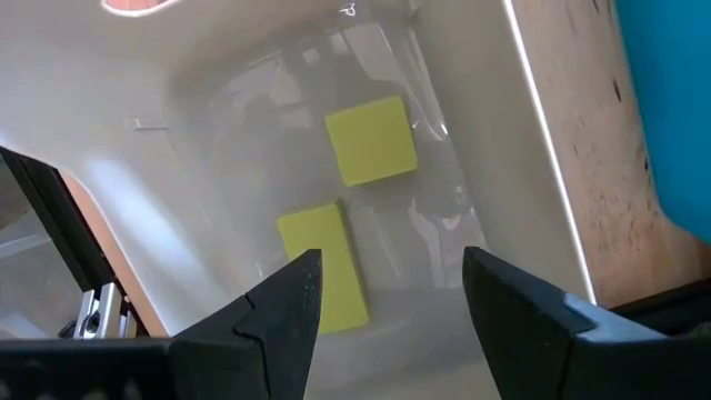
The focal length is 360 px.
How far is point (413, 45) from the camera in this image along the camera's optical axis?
165 millimetres

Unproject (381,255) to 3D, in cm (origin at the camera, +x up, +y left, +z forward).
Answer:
(-2.8, -1.0, 19.0)

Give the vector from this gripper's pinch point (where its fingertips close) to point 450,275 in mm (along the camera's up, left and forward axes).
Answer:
(-20, -36, 82)

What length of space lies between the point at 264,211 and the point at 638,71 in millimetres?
187

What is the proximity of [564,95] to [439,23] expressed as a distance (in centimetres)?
6.7

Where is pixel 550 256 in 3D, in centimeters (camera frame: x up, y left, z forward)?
(-2.8, -9.6, 18.5)

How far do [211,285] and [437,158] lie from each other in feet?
0.428

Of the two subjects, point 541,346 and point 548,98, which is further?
point 548,98

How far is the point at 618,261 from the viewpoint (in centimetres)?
18.6

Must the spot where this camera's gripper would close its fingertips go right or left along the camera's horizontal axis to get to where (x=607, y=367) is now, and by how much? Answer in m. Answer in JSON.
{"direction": "right", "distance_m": 0.025}

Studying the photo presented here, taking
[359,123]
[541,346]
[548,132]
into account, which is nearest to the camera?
[541,346]

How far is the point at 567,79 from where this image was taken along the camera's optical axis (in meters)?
0.166

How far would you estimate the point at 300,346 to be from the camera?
82 millimetres

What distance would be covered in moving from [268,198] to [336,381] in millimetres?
114

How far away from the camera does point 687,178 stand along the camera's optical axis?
6.08 inches

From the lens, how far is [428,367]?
205 mm

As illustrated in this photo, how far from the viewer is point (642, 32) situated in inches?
5.88

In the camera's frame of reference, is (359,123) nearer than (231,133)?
Yes

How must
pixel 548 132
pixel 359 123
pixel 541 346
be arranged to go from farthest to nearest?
pixel 548 132 → pixel 359 123 → pixel 541 346

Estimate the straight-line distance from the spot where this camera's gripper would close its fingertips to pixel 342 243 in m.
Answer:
0.067

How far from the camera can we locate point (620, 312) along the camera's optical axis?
18.9 centimetres

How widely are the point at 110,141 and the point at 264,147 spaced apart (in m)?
0.064

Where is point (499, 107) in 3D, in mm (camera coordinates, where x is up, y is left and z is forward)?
(44, -64, 170)

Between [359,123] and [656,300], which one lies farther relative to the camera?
[656,300]

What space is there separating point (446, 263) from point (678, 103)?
120 millimetres

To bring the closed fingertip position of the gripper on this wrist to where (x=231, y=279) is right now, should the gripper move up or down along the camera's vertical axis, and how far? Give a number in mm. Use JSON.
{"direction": "down", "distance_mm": 23}

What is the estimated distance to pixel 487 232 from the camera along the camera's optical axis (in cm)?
18.3
